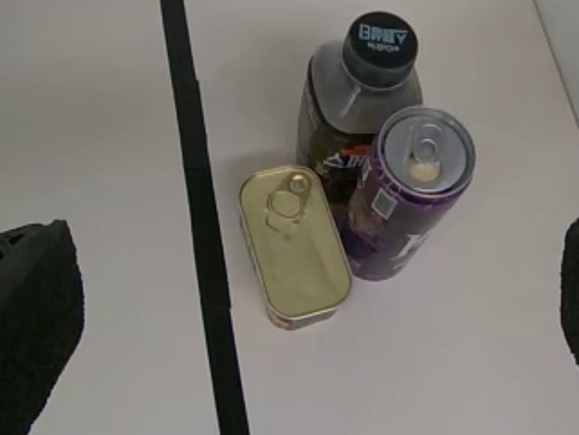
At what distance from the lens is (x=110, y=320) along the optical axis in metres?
0.48

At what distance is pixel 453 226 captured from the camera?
52.6cm

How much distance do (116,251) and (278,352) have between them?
12.9 centimetres

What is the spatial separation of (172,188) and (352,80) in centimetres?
18.0

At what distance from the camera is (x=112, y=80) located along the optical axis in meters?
0.54

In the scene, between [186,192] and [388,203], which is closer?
[388,203]

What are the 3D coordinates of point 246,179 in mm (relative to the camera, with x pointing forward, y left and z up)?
(473, 27, 25)

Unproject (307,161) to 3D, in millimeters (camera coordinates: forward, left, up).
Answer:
(479, -13, 38)

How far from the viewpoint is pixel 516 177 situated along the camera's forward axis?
1.790ft

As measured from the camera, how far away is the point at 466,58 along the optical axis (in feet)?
1.91

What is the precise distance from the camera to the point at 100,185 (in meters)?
0.51

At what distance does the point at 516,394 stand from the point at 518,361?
0.02 meters

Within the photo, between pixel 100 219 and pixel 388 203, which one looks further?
pixel 100 219

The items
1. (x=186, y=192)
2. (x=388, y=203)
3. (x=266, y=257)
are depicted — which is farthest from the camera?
(x=186, y=192)

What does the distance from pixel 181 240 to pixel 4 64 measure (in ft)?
0.62

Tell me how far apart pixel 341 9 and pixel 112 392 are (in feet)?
1.13

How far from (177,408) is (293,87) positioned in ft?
0.83

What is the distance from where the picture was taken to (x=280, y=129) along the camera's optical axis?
0.54 metres

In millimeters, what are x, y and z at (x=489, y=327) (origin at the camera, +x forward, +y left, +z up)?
(499, -144, -79)

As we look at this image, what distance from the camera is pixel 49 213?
50.3cm

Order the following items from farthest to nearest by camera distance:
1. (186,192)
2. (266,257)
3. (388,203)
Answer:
(186,192) → (266,257) → (388,203)

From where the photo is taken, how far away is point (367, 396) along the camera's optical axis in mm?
475

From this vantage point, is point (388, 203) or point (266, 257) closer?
point (388, 203)
